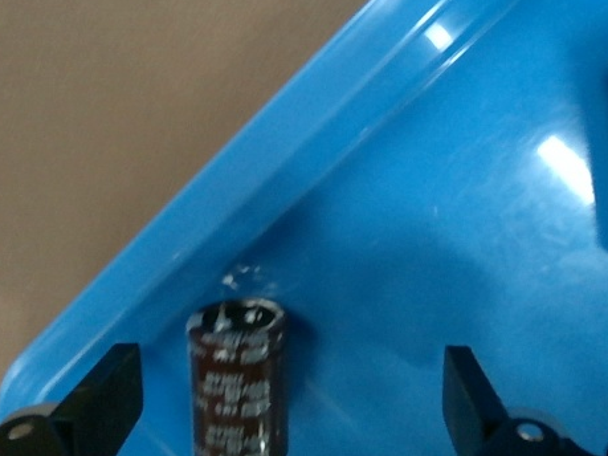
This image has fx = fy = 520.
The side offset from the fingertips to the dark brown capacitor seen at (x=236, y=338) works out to 1.4 cm to the left.
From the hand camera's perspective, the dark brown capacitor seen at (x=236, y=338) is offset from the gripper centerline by 1.9 cm up.
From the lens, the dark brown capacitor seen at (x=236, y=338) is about 14.4 cm away.
